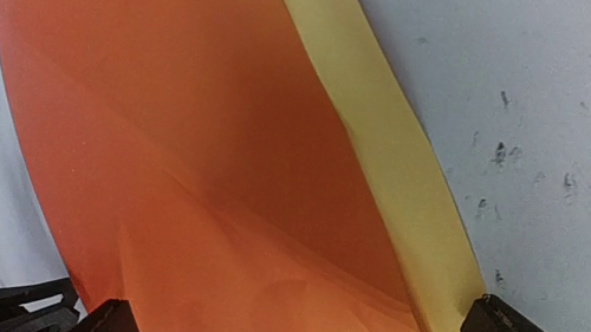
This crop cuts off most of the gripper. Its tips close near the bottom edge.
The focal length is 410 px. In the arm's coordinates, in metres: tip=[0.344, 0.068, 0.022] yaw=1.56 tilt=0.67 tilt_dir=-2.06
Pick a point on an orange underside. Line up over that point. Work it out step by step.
Orange underside: at (202, 190)
Where the gripper would land: (356, 280)
Offset right in the image ≈ -0.063 m
Offset up in the image ≈ 0.016 m
Image right, in the arm's axes = (cos(yaw), sin(yaw)) = (cos(1.56), sin(1.56)) = (0.011, 1.000)
Image up, in the arm's axes = (-sin(yaw), cos(yaw)) = (-1.000, 0.011)
Move = offset right × image right + offset up × image up = -0.063 × (0.011, 1.000) + 0.016 × (-1.000, 0.011) = (-0.017, -0.063) m
New position = tip + move = (0.344, 0.068) + (-0.017, -0.063) = (0.327, 0.005) m
Distance to move = √((-0.017)² + (-0.063)²) = 0.065 m
Lined up before the move (within 0.02 m)? 0.065 ≥ 0.02, so no
